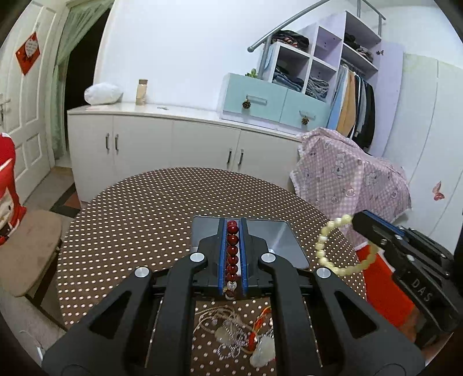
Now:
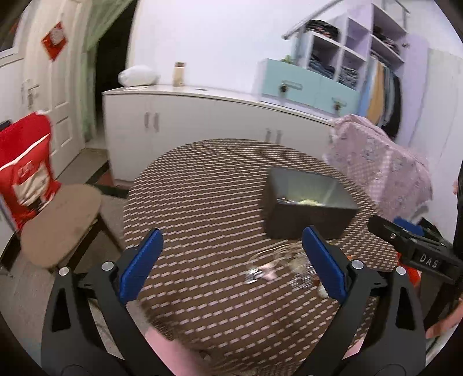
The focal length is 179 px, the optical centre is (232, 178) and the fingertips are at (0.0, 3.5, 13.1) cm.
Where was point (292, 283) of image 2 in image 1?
[217, 352]
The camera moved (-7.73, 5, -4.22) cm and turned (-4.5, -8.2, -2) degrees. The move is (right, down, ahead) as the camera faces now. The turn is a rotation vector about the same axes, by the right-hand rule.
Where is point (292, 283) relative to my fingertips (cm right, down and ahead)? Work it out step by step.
In image 1: (217, 352)
Lens distortion: too large to triangulate
Estimated depth: about 18.0 cm
Right of the camera: about 7.3 cm
Down from the camera: about 12.7 cm
Offset = (right, down, depth) - fingertips = (7.3, 12.7, 18.0) - (0.0, 3.5, 13.1) = (7.3, 9.2, 4.9) cm
Between the fingers? no
